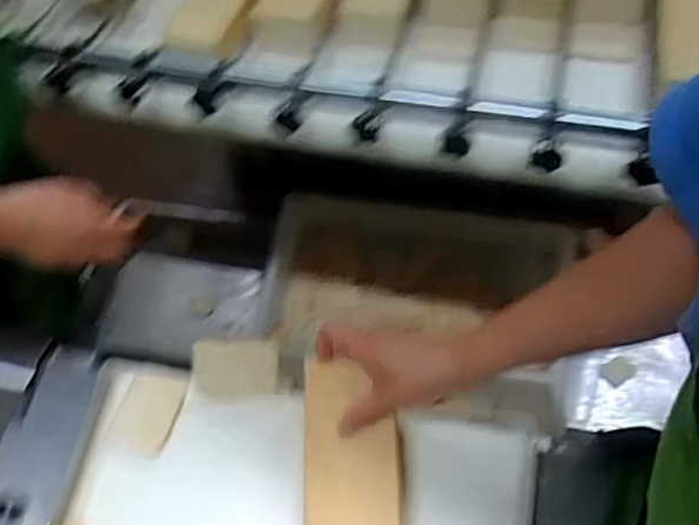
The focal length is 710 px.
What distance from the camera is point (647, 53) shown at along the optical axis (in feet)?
2.77

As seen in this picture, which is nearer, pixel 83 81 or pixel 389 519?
pixel 389 519

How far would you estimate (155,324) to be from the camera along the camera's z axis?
1.78 metres

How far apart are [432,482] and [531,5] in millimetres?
591

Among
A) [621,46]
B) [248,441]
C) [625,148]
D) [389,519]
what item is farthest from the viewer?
[621,46]

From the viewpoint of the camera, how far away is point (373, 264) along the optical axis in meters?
1.71

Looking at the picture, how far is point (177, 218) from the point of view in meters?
1.79

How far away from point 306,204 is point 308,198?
0.053ft

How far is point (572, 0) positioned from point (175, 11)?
62.5cm

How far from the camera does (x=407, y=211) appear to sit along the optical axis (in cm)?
164.5

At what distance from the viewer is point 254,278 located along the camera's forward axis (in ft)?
6.08

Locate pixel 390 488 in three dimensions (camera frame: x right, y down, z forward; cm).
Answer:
(3.4, 18.7, 58.5)

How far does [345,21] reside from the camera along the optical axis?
2.737 ft

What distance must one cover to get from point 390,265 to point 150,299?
60.6 cm

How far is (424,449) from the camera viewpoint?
621mm

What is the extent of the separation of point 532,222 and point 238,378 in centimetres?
112.0

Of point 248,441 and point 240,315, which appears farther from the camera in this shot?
point 240,315

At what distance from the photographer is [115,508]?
2.066 feet

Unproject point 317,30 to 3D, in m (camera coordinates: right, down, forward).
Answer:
(-0.038, -0.273, 0.847)

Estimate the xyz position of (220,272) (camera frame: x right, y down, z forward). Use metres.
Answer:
(-0.335, 0.027, 1.841)

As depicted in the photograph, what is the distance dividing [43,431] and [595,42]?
737mm

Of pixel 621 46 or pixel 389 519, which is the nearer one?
pixel 389 519

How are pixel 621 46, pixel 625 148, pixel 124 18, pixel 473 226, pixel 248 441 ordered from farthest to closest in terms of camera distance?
pixel 473 226 → pixel 124 18 → pixel 621 46 → pixel 625 148 → pixel 248 441
